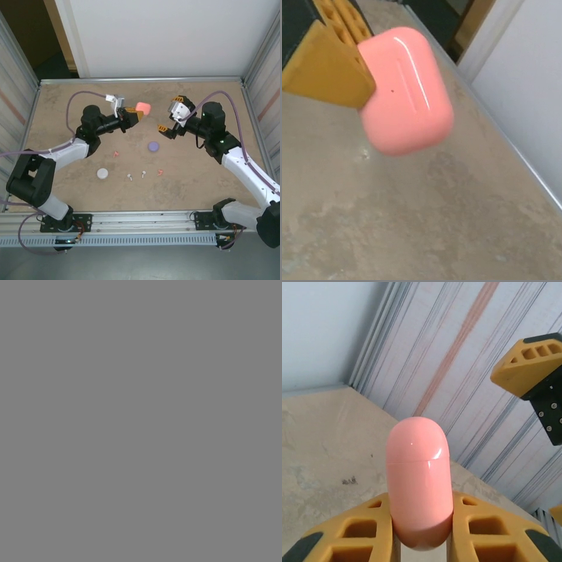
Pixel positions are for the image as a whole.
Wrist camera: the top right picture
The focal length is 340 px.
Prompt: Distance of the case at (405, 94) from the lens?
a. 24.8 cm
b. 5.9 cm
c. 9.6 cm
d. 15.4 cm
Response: d. 15.4 cm

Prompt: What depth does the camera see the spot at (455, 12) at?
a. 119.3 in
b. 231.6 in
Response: a. 119.3 in

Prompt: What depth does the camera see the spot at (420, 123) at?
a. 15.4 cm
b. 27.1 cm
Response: a. 15.4 cm

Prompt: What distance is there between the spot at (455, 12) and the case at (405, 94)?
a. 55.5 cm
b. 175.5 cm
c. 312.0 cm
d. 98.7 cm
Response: c. 312.0 cm

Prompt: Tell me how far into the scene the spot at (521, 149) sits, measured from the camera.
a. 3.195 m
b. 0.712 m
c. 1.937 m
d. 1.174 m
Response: b. 0.712 m

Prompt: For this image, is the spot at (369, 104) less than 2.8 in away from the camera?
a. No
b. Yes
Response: a. No

